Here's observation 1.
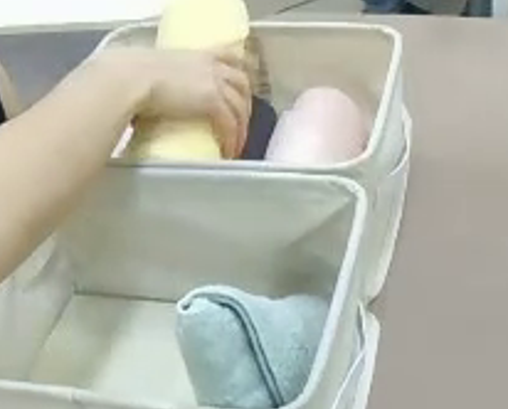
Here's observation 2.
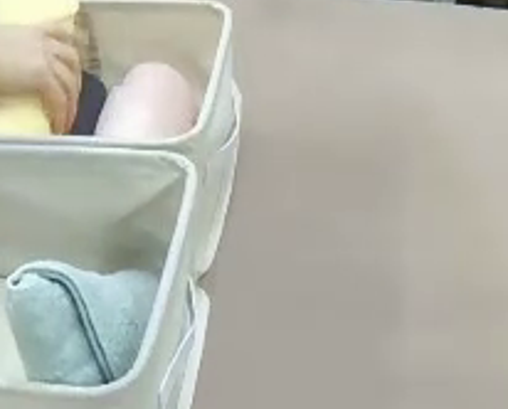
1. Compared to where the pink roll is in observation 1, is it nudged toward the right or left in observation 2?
left
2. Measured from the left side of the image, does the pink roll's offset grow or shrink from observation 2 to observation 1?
grow
